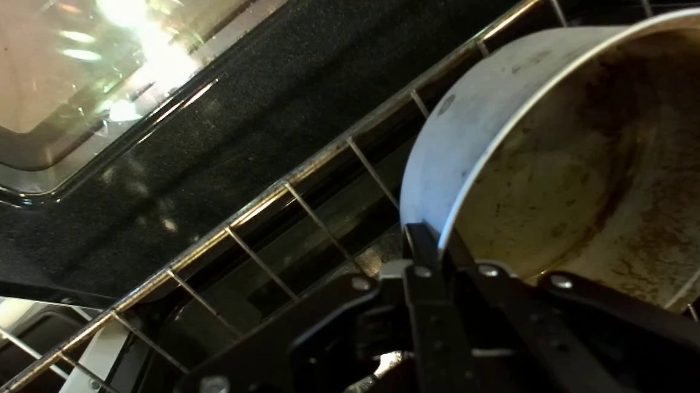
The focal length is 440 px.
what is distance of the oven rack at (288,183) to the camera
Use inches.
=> I'd estimate 8.7 in.
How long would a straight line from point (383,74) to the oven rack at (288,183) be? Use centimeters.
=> They're about 21.2 cm apart.
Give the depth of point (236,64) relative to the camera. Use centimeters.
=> The depth is 32.1 cm.
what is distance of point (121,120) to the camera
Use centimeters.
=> Roughly 33.1 cm.
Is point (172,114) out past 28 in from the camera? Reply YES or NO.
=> NO
